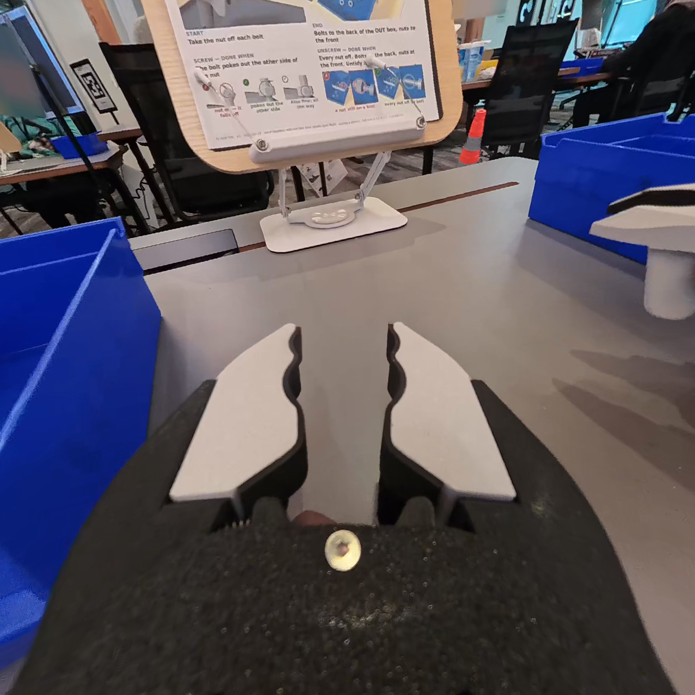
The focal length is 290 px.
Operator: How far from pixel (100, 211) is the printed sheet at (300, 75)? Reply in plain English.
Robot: About 2560 millimetres apart.
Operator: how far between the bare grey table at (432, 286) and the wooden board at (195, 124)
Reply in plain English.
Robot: Close to 309 millimetres.
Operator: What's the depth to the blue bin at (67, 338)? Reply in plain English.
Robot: It's roughly 144 millimetres from the lens.
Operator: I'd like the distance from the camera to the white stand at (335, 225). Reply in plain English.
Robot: 465 millimetres, roughly.
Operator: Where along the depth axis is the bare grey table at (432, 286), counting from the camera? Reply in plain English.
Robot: 328 millimetres.
